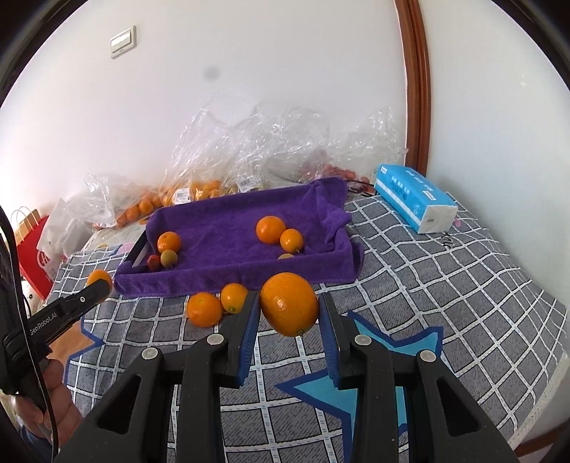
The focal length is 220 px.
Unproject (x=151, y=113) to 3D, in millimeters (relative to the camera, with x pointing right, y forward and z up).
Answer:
(-362, 415, 339)

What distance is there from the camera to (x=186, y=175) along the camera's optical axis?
1.506 ft

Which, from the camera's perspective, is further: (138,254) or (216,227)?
(216,227)

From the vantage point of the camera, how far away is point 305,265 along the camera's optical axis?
246 mm

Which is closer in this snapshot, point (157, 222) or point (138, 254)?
point (138, 254)

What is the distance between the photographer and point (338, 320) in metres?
0.09

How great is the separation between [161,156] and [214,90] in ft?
0.73

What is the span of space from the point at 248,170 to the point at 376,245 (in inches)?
11.36

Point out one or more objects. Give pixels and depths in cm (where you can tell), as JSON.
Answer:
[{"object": "greenish-brown fruit", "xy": [169, 258], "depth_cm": 29.0}, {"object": "blue tissue pack", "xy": [413, 196], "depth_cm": 30.2}, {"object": "red paper bag", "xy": [35, 256]}, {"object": "larger orange", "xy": [271, 230], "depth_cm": 30.3}, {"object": "smaller kumquat", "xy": [291, 240], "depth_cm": 29.0}, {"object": "checked grey cloth", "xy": [445, 271], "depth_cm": 23.9}]

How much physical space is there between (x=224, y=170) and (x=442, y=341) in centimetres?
50.8

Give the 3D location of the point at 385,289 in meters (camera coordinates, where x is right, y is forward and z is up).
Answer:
(0.108, 0.226, -0.053)

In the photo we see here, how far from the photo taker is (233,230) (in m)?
0.36

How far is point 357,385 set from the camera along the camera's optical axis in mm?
64

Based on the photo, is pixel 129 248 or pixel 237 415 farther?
pixel 129 248

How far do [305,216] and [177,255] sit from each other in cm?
22.2

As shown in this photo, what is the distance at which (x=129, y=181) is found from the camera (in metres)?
0.41

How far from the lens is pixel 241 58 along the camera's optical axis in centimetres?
38.2

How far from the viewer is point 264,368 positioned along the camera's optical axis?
0.18 meters
